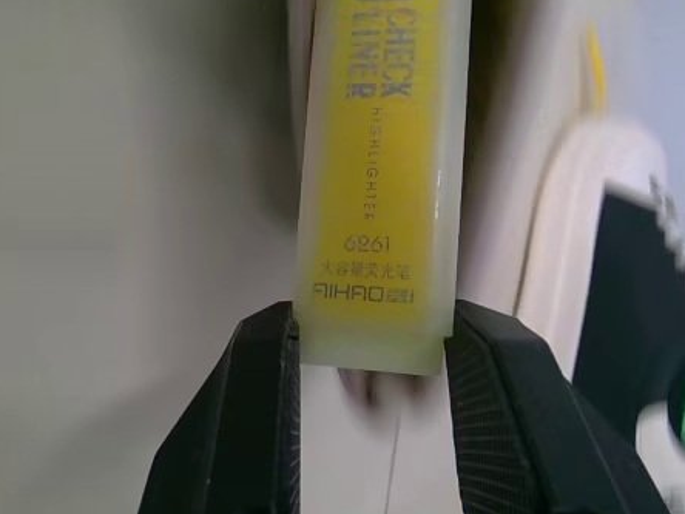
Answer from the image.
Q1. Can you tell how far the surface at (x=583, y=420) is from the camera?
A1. The distance between the lens and the surface at (x=583, y=420) is 2.6 inches.

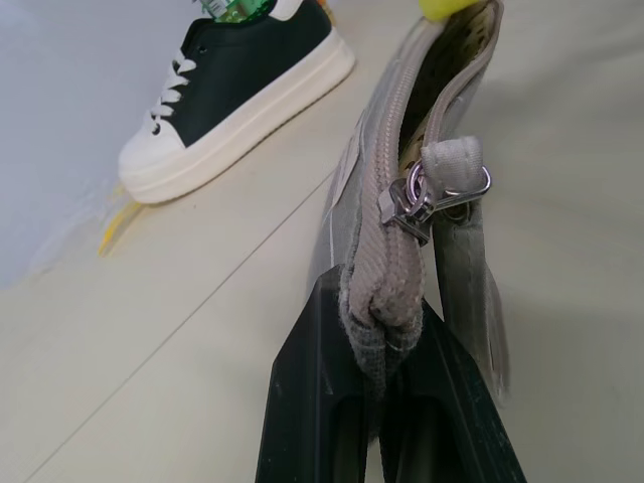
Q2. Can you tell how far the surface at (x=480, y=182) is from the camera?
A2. The distance between the lens and the surface at (x=480, y=182) is 2.7 inches.

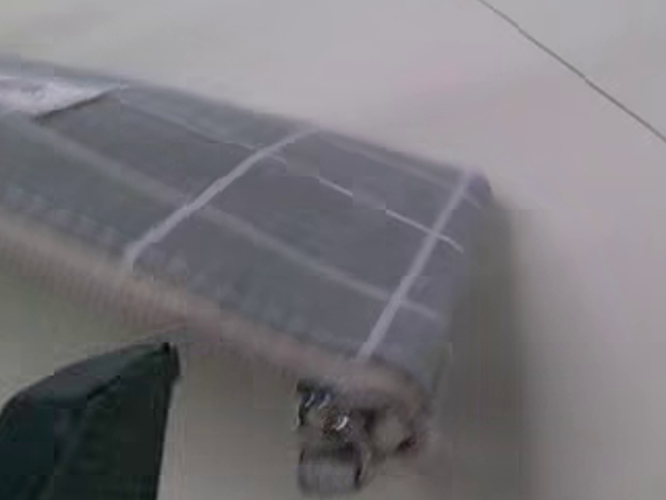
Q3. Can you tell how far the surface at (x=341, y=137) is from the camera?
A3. The distance between the lens and the surface at (x=341, y=137) is 8.6 inches.

